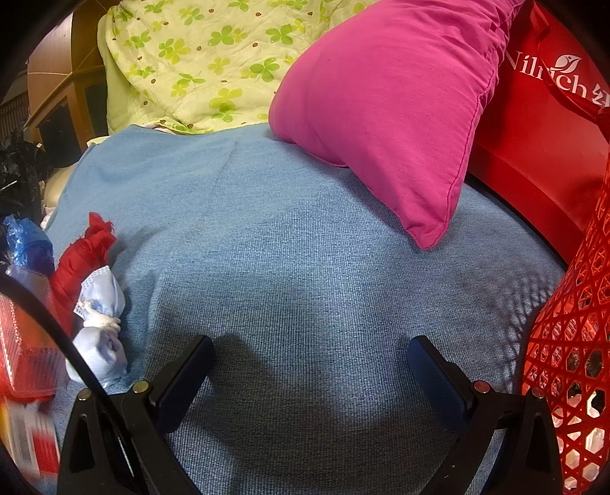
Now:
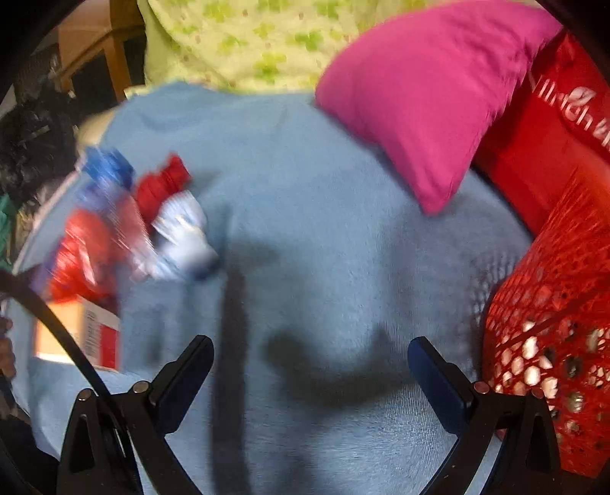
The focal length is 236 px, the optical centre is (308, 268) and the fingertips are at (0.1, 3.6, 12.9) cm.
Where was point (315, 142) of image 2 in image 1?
[267, 177]
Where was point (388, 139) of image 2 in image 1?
[356, 157]
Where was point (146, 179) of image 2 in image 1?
[66, 251]
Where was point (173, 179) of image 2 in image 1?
[94, 248]
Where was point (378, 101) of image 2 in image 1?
[336, 108]
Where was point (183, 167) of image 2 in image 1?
[109, 230]
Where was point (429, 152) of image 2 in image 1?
[412, 162]
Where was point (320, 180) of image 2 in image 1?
[271, 225]
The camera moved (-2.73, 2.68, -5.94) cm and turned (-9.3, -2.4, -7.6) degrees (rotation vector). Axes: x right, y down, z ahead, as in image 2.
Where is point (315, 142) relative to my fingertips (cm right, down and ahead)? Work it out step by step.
Match in image 1: (267, 177)
Lens distortion: too large to triangulate
Depth by eye ~ 26.9 cm
Right of the camera ~ 1.0 cm
Down from the camera ~ -16.1 cm
Offset = (right, down, depth) - fingertips = (1.0, -16.1, 26.9) - (0.1, 3.6, 12.9) = (0.9, -19.7, 14.0) cm
Between the fingers? no
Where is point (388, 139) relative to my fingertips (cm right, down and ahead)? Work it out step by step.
Match in image 1: (356, 157)
Lens distortion: too large to triangulate
Depth by eye ~ 21.6 cm
Right of the camera ~ 8.7 cm
Down from the camera ~ -13.9 cm
Offset = (right, down, depth) - fingertips = (8.7, -13.9, 21.6) - (0.1, 3.6, 12.9) = (8.6, -17.5, 8.7) cm
Between the fingers? no
